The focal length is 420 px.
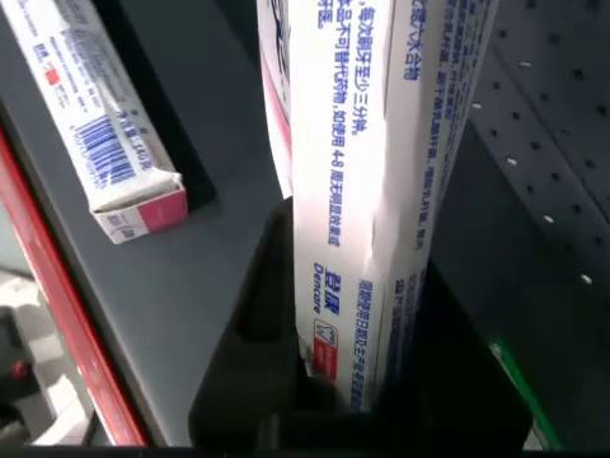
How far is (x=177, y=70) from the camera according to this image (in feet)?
0.95

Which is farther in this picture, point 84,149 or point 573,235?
point 573,235

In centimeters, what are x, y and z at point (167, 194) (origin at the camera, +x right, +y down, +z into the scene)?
(-6.6, -1.7, 20.0)

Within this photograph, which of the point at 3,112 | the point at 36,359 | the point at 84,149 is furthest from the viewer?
the point at 36,359

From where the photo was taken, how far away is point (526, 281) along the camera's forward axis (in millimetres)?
295

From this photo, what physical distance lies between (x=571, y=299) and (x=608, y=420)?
82 mm

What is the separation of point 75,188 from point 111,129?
0.08m

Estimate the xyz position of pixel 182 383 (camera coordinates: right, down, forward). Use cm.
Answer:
(-7.0, 8.8, 23.7)

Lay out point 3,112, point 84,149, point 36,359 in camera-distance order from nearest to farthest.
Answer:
point 84,149 → point 3,112 → point 36,359

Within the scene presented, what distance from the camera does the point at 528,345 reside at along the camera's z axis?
0.28 m

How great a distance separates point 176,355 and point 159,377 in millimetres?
14

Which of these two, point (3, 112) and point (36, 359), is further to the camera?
point (36, 359)

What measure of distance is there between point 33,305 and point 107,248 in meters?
0.79

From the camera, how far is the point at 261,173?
0.28m

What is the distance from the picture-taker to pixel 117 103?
0.649ft

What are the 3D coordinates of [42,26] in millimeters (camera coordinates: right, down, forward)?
(-129, -100, 204)

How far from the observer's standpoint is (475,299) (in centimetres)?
28.5

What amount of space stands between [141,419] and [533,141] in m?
0.30

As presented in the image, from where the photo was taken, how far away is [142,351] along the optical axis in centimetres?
23.6

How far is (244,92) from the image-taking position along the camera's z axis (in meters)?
0.30

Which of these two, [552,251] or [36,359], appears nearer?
[552,251]

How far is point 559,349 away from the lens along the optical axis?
11.28 inches

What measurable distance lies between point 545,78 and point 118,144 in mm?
250
